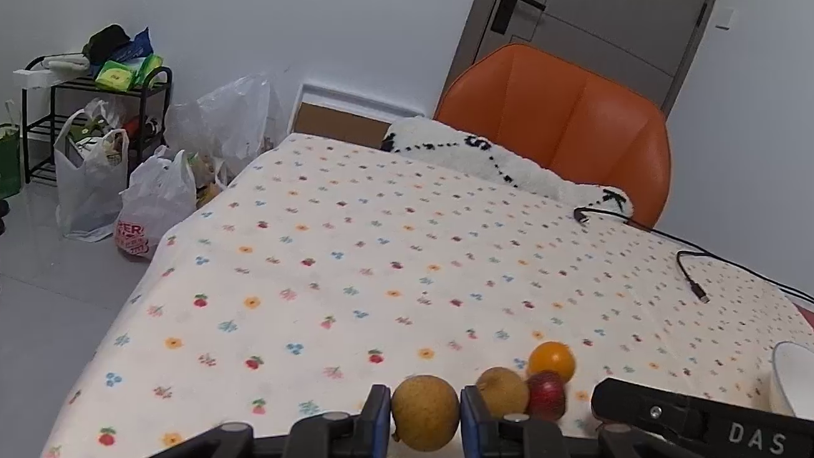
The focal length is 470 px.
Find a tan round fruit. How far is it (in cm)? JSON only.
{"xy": [425, 412], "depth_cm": 14.4}
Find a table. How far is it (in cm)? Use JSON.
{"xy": [320, 270], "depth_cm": 26.3}
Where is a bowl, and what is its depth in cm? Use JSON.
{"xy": [807, 389], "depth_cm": 30.2}
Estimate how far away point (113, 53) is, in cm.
119.5
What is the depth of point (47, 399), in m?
0.819
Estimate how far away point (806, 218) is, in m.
0.940
